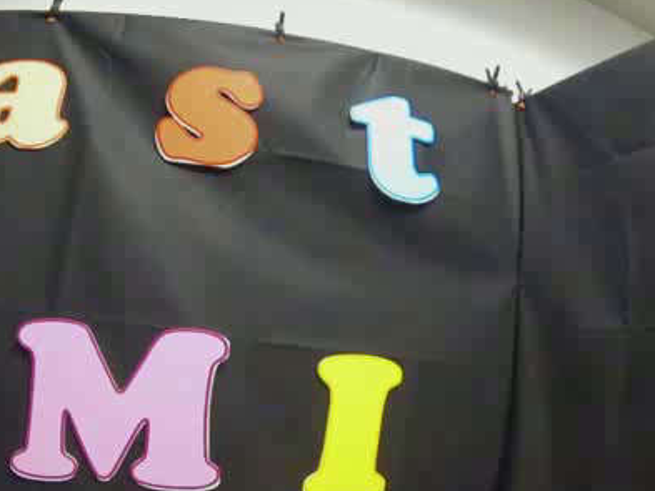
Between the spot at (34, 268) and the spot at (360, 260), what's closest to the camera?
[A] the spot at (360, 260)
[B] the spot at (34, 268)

B

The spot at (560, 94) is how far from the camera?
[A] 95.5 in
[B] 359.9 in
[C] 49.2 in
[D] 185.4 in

C

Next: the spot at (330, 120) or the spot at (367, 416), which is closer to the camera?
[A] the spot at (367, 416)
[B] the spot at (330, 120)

A

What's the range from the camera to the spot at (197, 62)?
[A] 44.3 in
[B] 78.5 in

A

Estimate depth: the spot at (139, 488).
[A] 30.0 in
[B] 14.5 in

A

